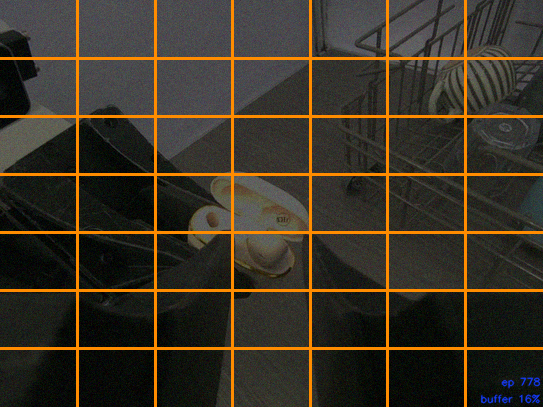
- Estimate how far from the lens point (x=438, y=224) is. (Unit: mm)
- 452 mm
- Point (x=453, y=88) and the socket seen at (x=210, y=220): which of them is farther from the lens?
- Point (x=453, y=88)
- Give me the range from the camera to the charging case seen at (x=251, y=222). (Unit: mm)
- 160 mm
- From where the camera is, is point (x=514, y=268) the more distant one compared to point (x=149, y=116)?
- No
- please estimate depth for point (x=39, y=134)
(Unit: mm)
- 175 mm
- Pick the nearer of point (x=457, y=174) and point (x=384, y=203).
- Point (x=457, y=174)
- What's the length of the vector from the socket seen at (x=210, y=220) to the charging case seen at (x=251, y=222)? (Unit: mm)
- 20 mm
